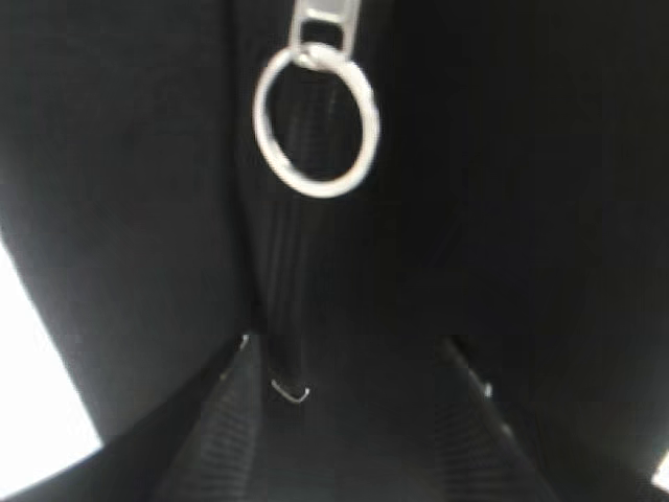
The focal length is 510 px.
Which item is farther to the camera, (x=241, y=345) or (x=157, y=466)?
(x=241, y=345)

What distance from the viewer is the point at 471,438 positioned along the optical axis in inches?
3.50

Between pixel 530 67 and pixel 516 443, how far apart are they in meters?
0.07

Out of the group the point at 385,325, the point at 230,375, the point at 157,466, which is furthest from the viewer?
the point at 385,325

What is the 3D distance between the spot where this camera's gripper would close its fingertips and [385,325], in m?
0.02

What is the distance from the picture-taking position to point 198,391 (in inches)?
3.52

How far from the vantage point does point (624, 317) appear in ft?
0.35

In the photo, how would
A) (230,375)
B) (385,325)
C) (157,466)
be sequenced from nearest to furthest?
(157,466) → (230,375) → (385,325)

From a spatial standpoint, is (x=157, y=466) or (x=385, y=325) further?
(x=385, y=325)

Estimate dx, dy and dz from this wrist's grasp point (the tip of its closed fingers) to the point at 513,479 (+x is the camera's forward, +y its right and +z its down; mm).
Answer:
(-51, 21, 0)

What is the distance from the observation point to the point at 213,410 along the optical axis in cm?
8.4

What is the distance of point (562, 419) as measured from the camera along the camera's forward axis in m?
0.12

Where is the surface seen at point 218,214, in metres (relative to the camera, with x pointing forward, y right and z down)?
(0.141, -0.033, -0.006)

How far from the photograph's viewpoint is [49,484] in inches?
2.50

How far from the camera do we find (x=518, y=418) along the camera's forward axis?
8.2 cm

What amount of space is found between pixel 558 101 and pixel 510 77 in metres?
0.01

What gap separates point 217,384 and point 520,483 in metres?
0.05

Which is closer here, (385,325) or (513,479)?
(513,479)

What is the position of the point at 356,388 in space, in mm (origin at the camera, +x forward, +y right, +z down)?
(138, 5, 41)

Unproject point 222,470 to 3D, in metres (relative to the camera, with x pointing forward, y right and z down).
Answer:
(0.088, -0.020, 0.040)

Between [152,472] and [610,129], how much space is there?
9.5 cm

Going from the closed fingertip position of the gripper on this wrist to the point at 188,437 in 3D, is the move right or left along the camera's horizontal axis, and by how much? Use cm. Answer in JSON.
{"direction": "left", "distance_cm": 2.4}

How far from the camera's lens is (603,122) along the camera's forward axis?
0.317ft

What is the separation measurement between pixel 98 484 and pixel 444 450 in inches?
2.65

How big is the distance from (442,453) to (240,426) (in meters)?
0.04

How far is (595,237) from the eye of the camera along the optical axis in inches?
4.10
